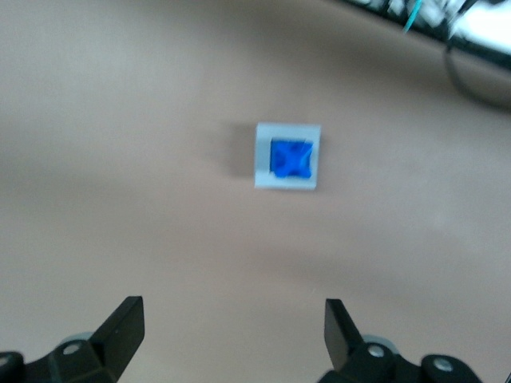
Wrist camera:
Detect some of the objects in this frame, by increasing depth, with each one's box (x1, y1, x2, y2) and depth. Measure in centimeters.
blue plastic piece: [270, 140, 312, 179], 44.0 cm
light blue square block: [255, 122, 321, 190], 44.7 cm

